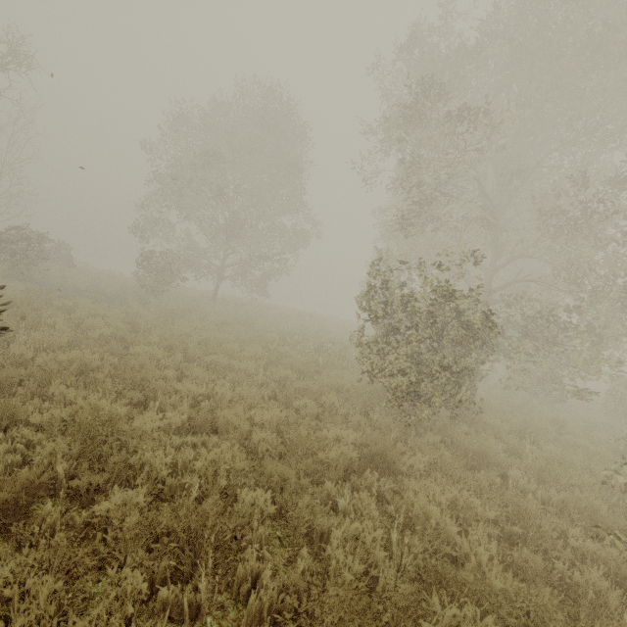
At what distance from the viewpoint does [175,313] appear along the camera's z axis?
1412 cm

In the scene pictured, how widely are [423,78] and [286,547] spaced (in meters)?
12.1

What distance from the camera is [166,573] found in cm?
270

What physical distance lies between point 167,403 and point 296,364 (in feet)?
13.4

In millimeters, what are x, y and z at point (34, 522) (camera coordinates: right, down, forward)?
(-2565, 1925, 2885)

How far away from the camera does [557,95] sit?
11516mm

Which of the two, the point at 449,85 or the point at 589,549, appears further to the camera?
the point at 449,85

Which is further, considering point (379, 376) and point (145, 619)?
point (379, 376)

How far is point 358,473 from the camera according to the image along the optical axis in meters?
4.97

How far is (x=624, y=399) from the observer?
12.9m

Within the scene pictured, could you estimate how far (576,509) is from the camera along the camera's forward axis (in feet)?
15.8

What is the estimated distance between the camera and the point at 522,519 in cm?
456

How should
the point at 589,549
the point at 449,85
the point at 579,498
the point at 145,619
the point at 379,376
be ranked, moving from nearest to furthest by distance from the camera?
the point at 145,619 → the point at 589,549 → the point at 579,498 → the point at 379,376 → the point at 449,85

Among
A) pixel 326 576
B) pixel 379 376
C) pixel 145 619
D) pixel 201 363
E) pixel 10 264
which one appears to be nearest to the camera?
pixel 145 619

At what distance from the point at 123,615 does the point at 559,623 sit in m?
3.47

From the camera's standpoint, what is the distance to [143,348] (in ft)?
26.6

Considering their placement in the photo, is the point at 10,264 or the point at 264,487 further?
the point at 10,264

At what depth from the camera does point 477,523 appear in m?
4.05

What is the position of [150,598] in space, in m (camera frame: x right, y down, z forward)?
(-1.38, 2.41, 2.65)

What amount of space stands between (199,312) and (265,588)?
15574 mm

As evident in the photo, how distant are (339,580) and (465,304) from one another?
540 centimetres

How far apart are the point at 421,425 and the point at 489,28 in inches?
668

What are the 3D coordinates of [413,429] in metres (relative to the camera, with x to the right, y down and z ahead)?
(2.21, 2.55, 6.89)
